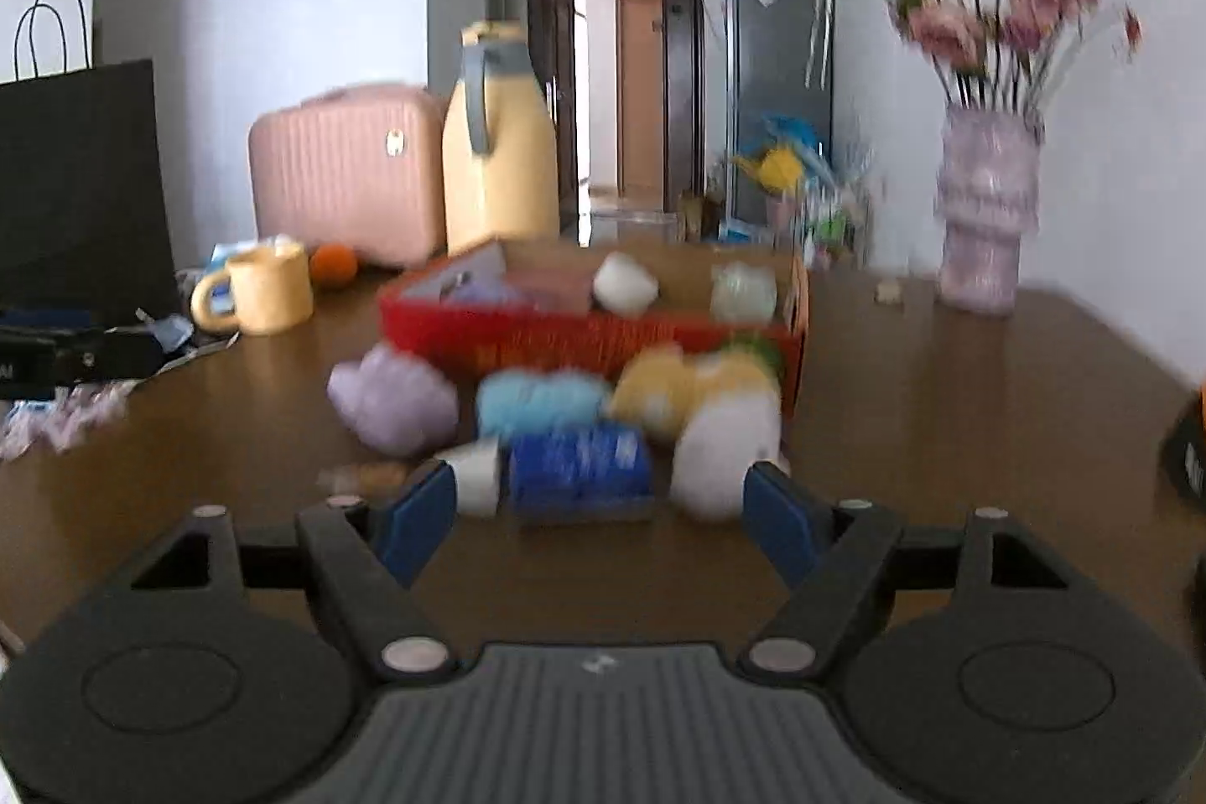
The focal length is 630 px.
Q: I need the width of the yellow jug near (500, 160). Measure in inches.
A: 5.3 in
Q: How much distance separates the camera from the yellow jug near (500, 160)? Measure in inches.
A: 27.1 in
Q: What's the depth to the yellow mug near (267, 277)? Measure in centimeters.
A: 59.7 cm
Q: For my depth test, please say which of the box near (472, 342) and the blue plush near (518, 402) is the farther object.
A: the box
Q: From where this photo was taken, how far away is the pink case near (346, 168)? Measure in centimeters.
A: 76.8 cm
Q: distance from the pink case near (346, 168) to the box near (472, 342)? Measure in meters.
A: 0.438 m
